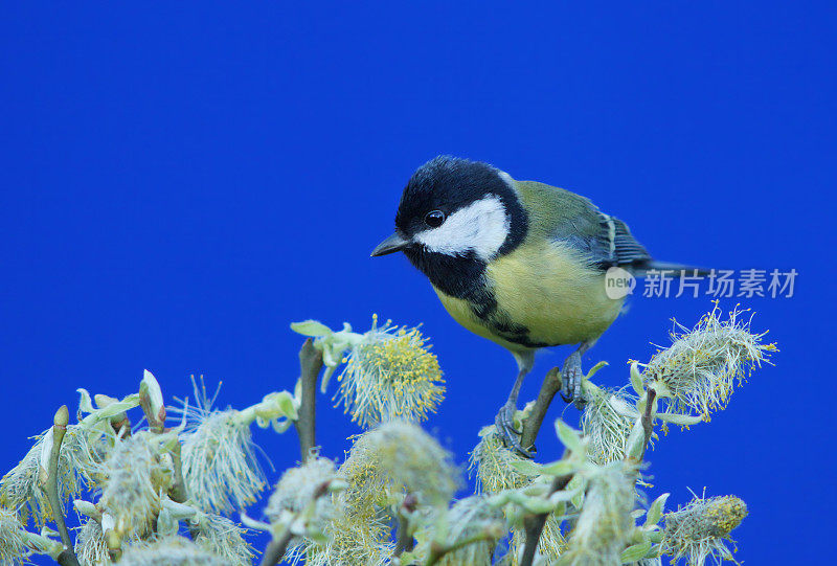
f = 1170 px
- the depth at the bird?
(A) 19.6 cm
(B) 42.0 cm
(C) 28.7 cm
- C
